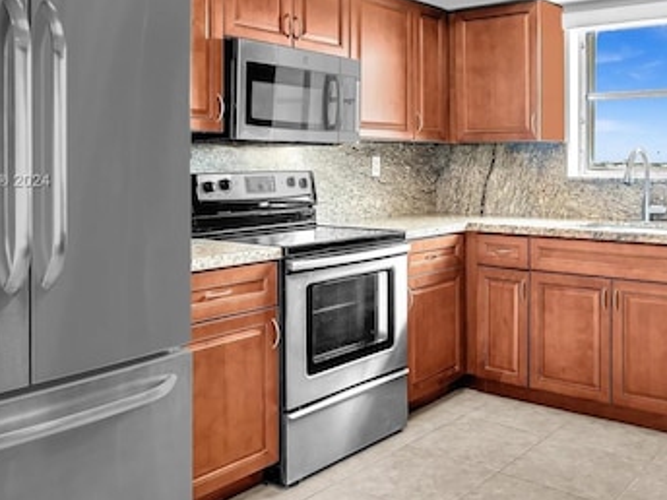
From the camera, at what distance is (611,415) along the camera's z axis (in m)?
3.37

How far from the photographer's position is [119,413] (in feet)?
6.34

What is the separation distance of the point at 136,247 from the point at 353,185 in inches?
85.2

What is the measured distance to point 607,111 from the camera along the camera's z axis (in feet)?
13.0

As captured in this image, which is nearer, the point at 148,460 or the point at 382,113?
the point at 148,460

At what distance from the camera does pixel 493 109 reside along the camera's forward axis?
13.0ft

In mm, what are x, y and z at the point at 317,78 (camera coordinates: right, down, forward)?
(-70, -778, 3197)

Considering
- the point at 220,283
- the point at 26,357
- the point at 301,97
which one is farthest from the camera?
the point at 301,97

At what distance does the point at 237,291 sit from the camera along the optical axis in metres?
2.60

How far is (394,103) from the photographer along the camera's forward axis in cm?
377

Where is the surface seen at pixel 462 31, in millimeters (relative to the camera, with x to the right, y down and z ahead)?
(754, -1277, 4017)

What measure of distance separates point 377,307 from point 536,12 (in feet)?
6.26

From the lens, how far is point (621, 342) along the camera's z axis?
327 centimetres

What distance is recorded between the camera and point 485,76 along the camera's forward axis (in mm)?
3957

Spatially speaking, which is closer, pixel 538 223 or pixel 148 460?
pixel 148 460

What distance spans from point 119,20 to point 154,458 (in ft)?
3.77

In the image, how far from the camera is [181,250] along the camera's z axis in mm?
2048

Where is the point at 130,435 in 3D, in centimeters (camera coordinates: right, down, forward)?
(-51, 47, 197)

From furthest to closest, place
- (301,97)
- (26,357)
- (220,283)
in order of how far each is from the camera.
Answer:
(301,97) → (220,283) → (26,357)

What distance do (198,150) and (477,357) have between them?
1791 mm

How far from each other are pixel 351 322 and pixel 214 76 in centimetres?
115

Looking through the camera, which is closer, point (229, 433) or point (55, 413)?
point (55, 413)

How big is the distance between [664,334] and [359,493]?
1.53m
